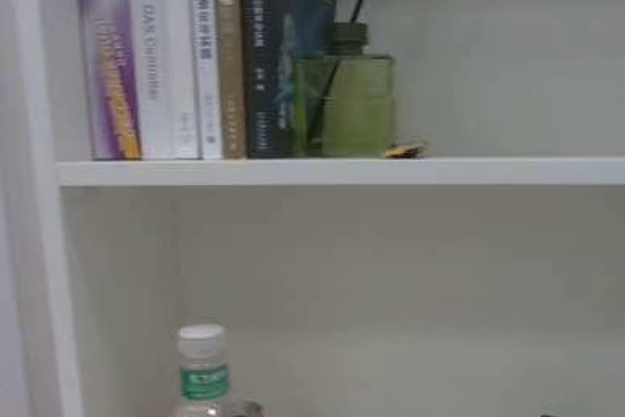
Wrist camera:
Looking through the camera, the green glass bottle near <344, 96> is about 56.2 centimetres away.
